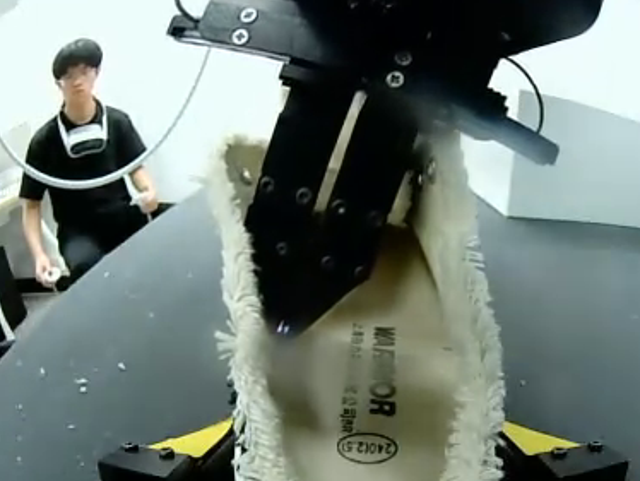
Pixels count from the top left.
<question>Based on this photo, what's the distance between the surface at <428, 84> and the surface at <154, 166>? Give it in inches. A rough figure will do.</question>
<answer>70 inches.</answer>
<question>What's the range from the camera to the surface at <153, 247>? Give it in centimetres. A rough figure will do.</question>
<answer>32 centimetres.</answer>
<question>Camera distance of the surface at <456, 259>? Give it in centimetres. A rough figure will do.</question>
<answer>10 centimetres.</answer>
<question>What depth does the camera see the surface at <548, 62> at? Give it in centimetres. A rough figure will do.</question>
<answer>108 centimetres.</answer>
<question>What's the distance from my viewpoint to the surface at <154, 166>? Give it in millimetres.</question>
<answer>1623 millimetres.</answer>
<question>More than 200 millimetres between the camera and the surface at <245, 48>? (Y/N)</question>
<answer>N.</answer>
